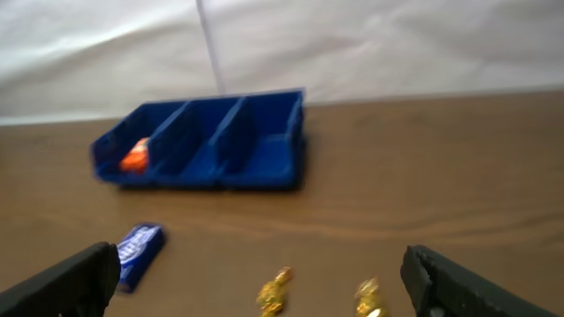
If the blue pack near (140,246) were moved farther out on its current side of the gripper, which way would it go in the image, right or left? Answer: left
Would a small leftward shift of the gripper, as seen by the wrist camera, take it toward or away from the blue pack? Answer: toward
